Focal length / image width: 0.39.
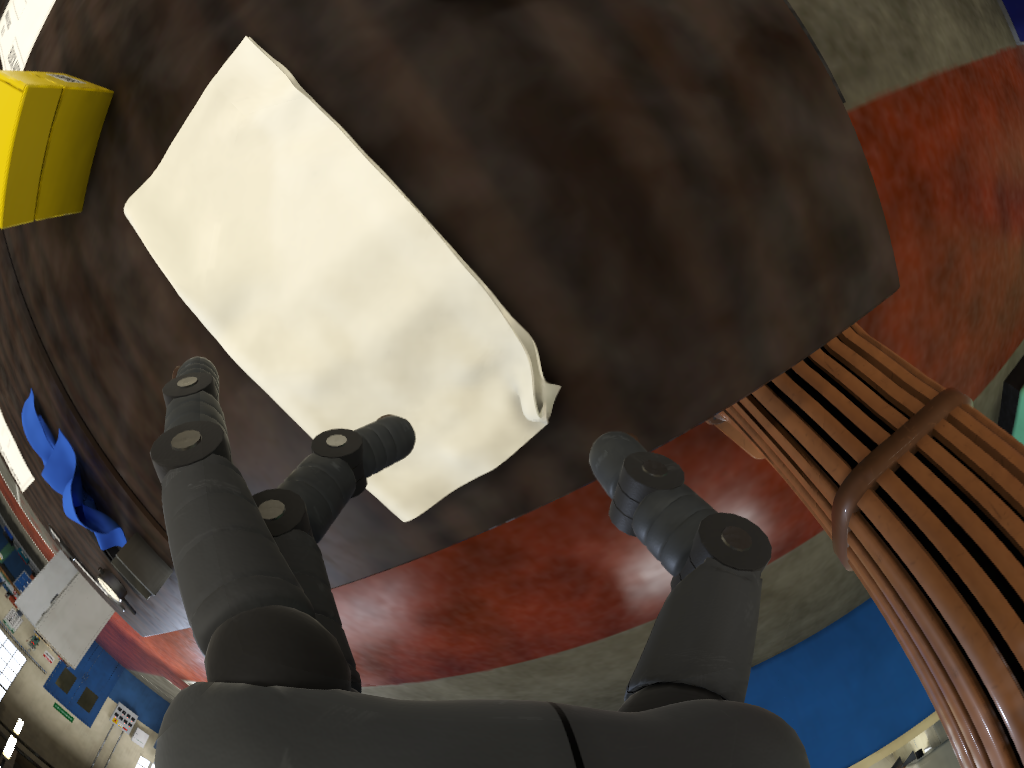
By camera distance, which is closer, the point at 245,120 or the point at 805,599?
the point at 245,120

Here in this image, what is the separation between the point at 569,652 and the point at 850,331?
1870mm

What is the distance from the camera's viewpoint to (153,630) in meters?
0.404

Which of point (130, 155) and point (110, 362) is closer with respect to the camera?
point (130, 155)

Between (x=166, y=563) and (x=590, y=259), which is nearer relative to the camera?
(x=590, y=259)

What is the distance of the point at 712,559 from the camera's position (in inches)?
3.04

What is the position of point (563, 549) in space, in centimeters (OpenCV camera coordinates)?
(18.5, 59.5, 133.9)

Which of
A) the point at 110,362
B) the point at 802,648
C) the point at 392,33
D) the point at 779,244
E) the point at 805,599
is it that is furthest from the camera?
the point at 802,648

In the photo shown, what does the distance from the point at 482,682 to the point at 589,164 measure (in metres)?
2.492

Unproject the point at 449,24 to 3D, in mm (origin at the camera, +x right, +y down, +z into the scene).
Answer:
(-27, -153, 119)

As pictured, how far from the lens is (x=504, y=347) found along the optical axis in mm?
171

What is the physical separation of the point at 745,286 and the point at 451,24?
0.582 ft

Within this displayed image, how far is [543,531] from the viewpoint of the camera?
1.305 metres

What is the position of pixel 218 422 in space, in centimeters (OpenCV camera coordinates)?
(-6.8, 0.9, 7.5)

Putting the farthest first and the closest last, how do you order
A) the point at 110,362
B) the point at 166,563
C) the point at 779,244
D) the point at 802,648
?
the point at 802,648, the point at 166,563, the point at 110,362, the point at 779,244

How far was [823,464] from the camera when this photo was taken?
0.384 metres

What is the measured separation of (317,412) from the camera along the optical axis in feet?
0.633

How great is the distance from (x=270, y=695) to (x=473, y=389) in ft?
0.528

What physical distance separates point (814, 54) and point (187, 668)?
6.017 m

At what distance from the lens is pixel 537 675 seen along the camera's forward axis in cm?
177.7

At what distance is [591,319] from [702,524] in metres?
0.106

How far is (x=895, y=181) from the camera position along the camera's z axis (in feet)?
2.446

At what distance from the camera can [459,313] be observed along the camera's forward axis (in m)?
0.169
